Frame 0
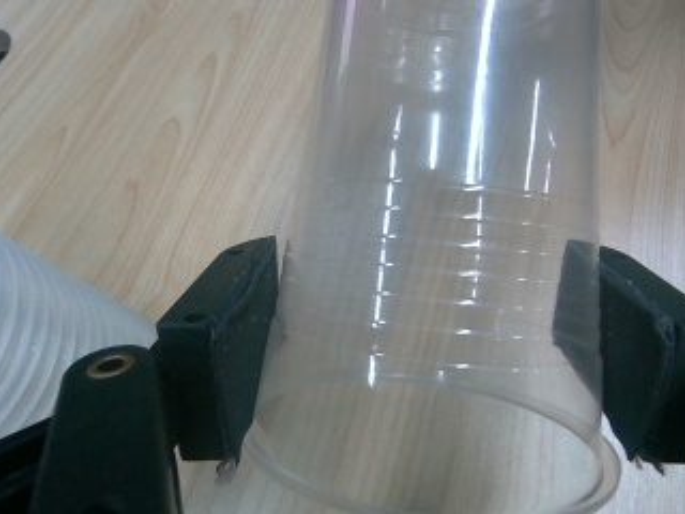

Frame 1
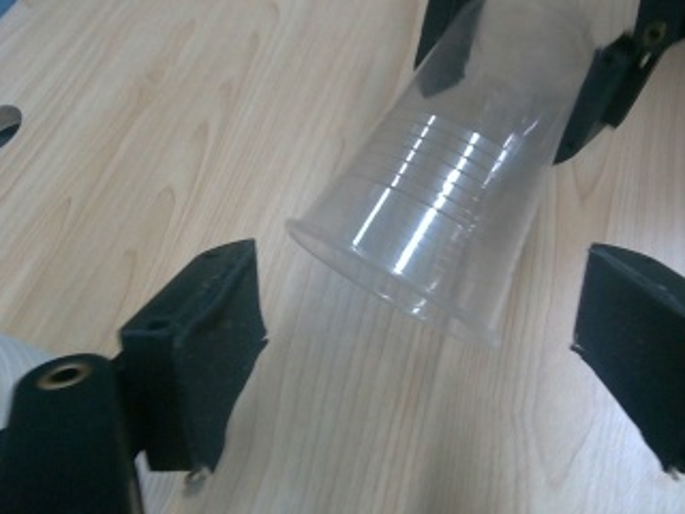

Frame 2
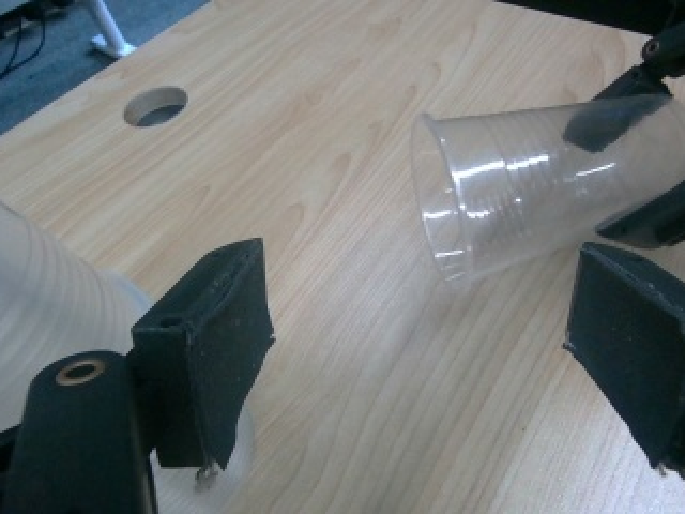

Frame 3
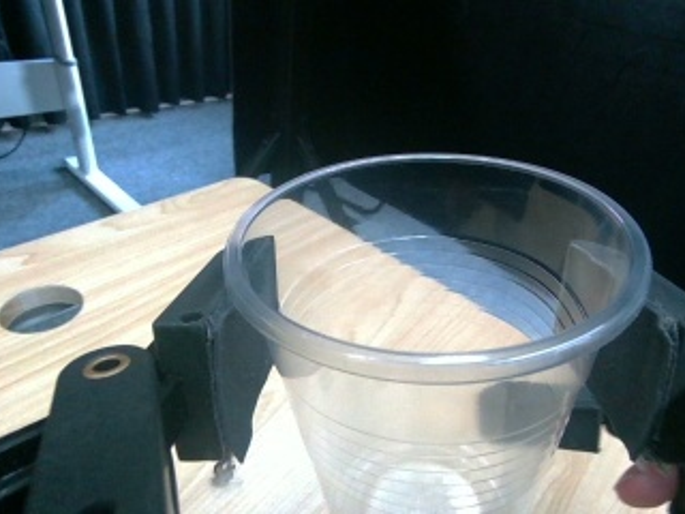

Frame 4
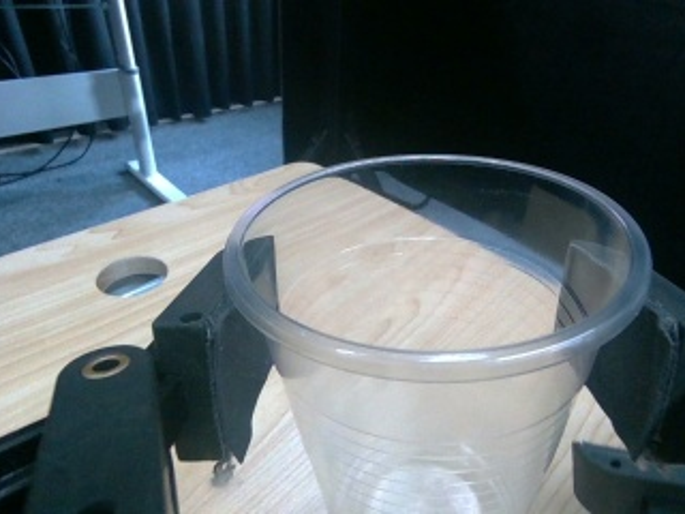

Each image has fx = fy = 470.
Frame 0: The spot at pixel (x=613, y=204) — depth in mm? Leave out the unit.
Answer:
189
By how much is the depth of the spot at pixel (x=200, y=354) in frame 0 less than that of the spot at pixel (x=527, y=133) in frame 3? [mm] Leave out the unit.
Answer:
985
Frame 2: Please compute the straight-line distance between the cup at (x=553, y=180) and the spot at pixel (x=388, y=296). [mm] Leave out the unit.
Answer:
103
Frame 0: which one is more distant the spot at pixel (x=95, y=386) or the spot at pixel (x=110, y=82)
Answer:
spot at pixel (x=110, y=82)
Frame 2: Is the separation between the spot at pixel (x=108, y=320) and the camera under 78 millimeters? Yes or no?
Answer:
No
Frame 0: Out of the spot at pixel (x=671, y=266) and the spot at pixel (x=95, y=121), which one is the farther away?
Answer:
spot at pixel (x=95, y=121)
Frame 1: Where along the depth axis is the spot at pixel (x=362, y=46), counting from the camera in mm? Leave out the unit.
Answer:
298
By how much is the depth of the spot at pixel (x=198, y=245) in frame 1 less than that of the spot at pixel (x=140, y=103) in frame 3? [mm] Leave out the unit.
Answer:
1927
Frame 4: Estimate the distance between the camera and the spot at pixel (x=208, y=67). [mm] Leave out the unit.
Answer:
2231
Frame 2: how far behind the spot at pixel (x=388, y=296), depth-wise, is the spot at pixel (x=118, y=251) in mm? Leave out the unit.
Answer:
46
